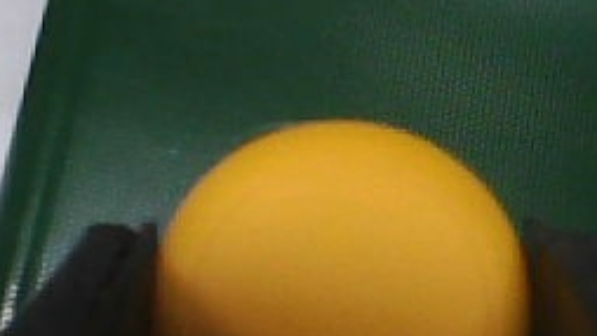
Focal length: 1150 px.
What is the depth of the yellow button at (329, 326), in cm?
11.5
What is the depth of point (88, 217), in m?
0.184
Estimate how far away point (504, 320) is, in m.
0.116
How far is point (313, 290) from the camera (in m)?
0.114
